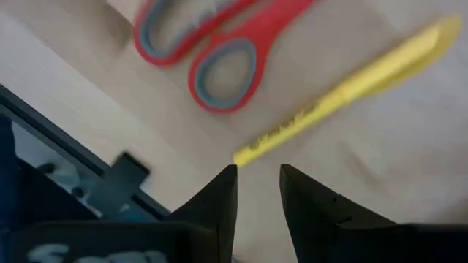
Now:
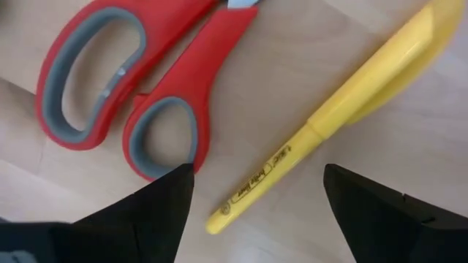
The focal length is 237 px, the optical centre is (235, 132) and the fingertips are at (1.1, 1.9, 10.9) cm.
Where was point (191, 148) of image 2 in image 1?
[239, 90]
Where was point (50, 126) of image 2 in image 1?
[141, 38]
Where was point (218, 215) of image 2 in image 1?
[246, 150]
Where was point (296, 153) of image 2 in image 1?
[322, 109]
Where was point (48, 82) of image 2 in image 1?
[155, 3]
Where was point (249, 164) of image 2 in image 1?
[283, 113]
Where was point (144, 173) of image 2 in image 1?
[201, 100]
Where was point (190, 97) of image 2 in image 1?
[257, 47]
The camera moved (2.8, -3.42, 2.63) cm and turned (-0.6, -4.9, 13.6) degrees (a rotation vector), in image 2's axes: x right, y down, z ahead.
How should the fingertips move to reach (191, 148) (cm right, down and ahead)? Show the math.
In image 1: (239, 90)
Lens distortion: small
With the camera's turn undone = (239, 90) rotated by (0.6, 4.9, -13.6) degrees = (249, 85)
Disparity in y = 85 − 148 = -63 px
Pixels from centre = 85 − 132 = -47 px
Depth = (focal length × move down − pixels from centre × move ahead) / disparity = (237 × (-3.42) − (-47) × 2.63) / (-63) = (-810.54 − (-123.61)) / (-63) = -686.93 / (-63) = 10.9 cm
Right of the camera = (x − centre x) × depth / focal length = (191 − 235) × 10.9 / 237 = -2.0 cm
Down from the camera = (y − centre y) × depth / focal length = (148 − 132) × 10.9 / 237 = 0.7 cm
Offset = (right, down, depth) − fingertips = (-2.0, 0.7, 10.9) − (1.1, 1.9, 10.9) = (-3.1, -1.2, 0.0) cm
If I closed now, would that point be between the fingertips? maybe
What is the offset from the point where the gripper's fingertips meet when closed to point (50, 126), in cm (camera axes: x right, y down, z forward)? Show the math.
In image 1: (141, 38)
Lens distortion: small
With the camera's turn undone = (141, 38) rotated by (0.6, 4.9, -13.6) degrees = (144, 60)
Disparity in x = 144 − 50 = 94 px
Pixels from centre = 144 − 235 = -91 px
Depth = (focal length × move right − pixels from centre × move ahead) / disparity = (237 × 2.8 − (-91) × 2.63) / 94 = (663.6 − (-239.33)) / 94 = 902.93 / 94 = 9.6 cm
Right of the camera = (x − centre x) × depth / focal length = (50 − 235) × 9.6 / 237 = -7.5 cm
Down from the camera = (y − centre y) × depth / focal length = (126 − 132) × 9.6 / 237 = -0.2 cm
Offset = (right, down, depth) − fingertips = (-7.5, -0.2, 9.6) − (1.1, 1.9, 10.9) = (-8.6, -2.1, -1.3) cm
If I closed now, would that point be between the fingertips? no
